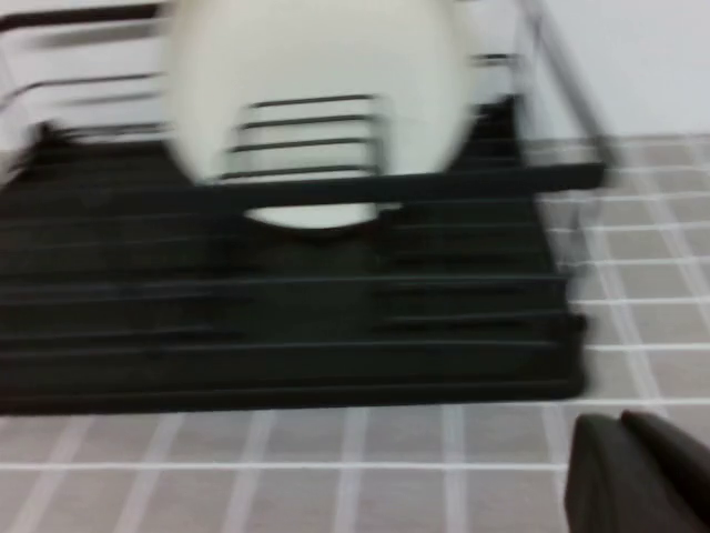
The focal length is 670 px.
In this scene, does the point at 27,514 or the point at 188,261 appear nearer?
the point at 27,514

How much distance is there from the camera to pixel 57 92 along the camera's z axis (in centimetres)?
68.7

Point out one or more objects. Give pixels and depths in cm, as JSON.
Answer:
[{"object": "rack", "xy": [279, 334], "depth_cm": 41.7}, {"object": "plate", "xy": [312, 78], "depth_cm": 50.7}]

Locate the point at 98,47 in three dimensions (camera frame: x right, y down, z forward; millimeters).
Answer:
(-246, -227, 656)

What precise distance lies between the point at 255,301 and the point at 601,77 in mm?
369

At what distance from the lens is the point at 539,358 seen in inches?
15.15

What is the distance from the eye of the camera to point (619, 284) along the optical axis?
455 millimetres

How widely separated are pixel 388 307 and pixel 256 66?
215 millimetres

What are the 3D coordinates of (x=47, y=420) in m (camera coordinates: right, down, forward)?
(-0.177, 0.080, 0.392)

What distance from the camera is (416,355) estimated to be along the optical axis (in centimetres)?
39.2

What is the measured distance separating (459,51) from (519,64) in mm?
136

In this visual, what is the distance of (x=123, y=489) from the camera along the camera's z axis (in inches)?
13.78

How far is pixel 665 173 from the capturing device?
0.560 metres

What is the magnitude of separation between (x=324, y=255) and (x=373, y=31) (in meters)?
0.166

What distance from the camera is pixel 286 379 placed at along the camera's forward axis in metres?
0.385

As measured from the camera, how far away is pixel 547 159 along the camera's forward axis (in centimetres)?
59.3

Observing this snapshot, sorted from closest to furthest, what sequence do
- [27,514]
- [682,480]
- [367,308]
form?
[682,480], [27,514], [367,308]

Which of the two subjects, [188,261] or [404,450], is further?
[188,261]
